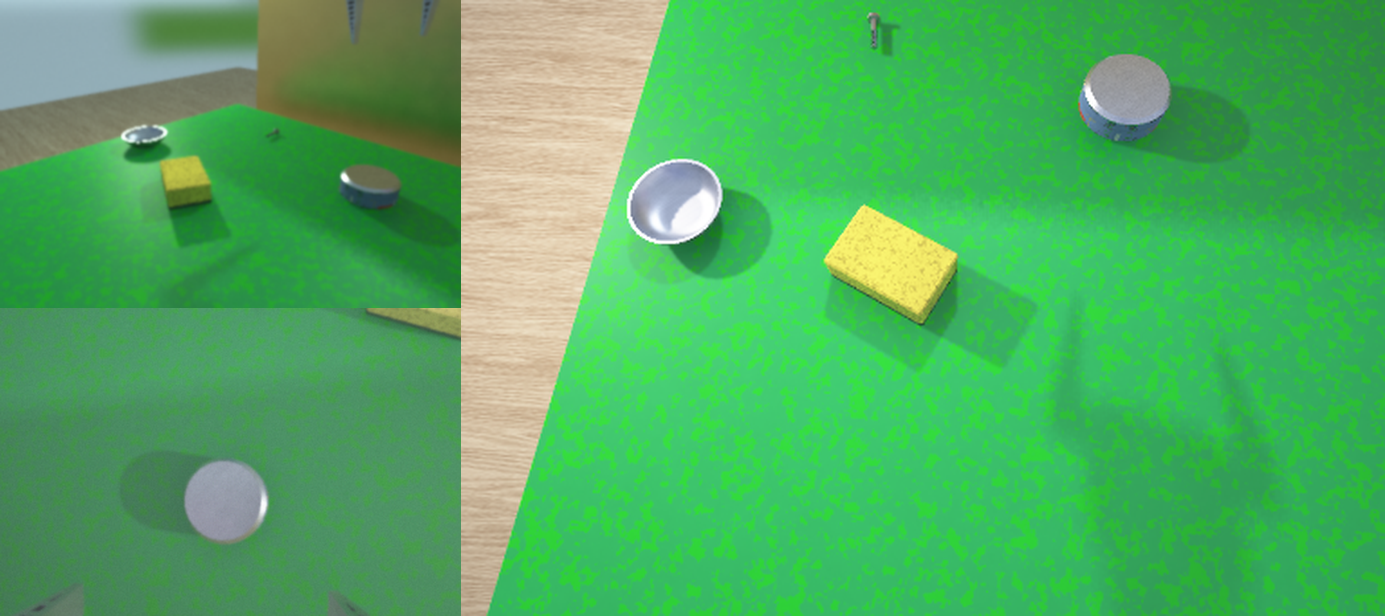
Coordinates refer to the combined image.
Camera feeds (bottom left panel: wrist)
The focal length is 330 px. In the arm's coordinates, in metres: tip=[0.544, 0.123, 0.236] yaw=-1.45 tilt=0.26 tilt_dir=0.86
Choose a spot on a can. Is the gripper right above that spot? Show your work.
Can: at (225, 500)
Spot straight below the gripper: (260, 538)
Offset right in the picture ≈ -0.031 m
Offset up in the picture ≈ 0.039 m
Picture right, in the arm's axes = (cos(yaw), sin(yaw)) = (cos(-1.45), sin(-1.45)) = (0.121, -0.993)
Picture up, in the arm's axes = (-sin(yaw), cos(yaw)) = (0.993, 0.121)
Move = offset right × picture right + offset up × picture up = -0.031 × (0.121, -0.993) + 0.039 × (0.993, 0.121) = (0.035, 0.036) m
Goal = tip + move = (0.544, 0.123) + (0.035, 0.036) = (0.579, 0.159) m
Length of the move = √(0.035² + 0.036²) = 0.050 m
Lined up (within 0.02 m)? 0.050 ≥ 0.02, so no
